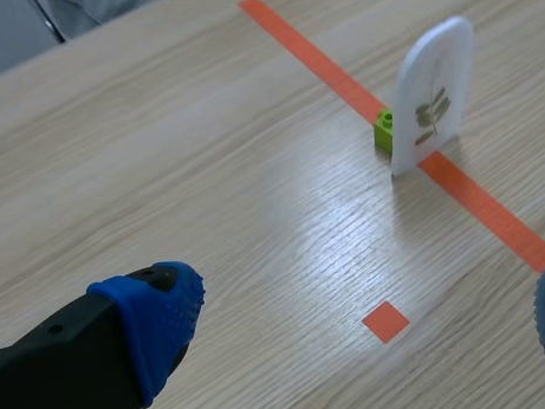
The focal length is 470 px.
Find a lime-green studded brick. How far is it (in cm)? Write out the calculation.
Location: (382, 129)
Endpoints: (383, 109), (383, 148)
Span in pixels = 148 - 109 = 39 px
Real span ~ 2.7 cm
Depth = focal length * real span / span in pixels = 470 * 2.7 / 39 = 32.5 cm
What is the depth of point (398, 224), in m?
0.305
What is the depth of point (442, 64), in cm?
26.4
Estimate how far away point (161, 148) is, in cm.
35.2
